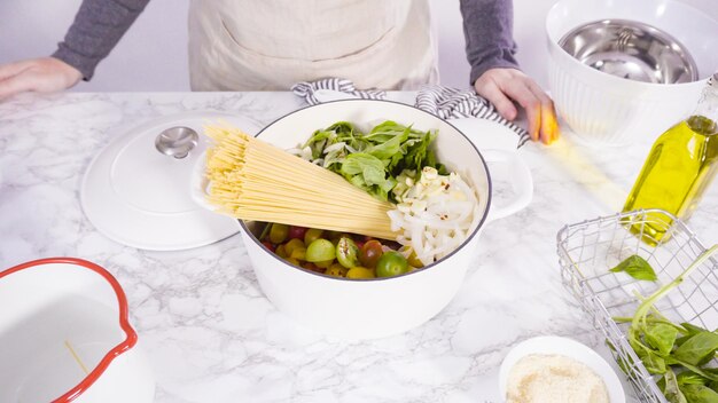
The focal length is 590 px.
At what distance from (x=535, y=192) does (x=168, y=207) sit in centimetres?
52

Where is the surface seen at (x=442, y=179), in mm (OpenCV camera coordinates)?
(98, -26, 697)

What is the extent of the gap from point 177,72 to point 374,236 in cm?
179

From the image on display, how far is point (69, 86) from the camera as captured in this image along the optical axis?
108cm

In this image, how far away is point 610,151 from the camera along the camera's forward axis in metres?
0.92

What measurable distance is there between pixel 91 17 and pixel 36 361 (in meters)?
0.72

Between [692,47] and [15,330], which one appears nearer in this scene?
[15,330]

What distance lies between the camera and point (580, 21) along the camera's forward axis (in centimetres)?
90

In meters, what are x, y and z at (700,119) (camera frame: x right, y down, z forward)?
(0.41, -0.10, 0.70)

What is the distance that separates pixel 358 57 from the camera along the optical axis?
3.63ft

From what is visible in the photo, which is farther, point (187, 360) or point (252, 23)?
point (252, 23)

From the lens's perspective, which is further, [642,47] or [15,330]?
[642,47]

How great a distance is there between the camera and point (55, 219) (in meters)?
0.82

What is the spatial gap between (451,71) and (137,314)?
175cm

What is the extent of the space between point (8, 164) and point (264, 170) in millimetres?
494

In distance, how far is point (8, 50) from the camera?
84.9 inches

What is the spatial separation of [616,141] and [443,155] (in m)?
0.32

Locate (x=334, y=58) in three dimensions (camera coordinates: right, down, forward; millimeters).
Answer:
(-46, -264, 1088)

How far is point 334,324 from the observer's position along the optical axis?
0.65 metres

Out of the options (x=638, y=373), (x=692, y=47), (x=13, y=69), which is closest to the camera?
(x=638, y=373)

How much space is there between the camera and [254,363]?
66 cm

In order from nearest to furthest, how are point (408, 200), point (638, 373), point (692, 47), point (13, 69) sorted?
point (638, 373) < point (408, 200) < point (692, 47) < point (13, 69)

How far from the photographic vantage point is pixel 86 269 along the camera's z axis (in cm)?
57
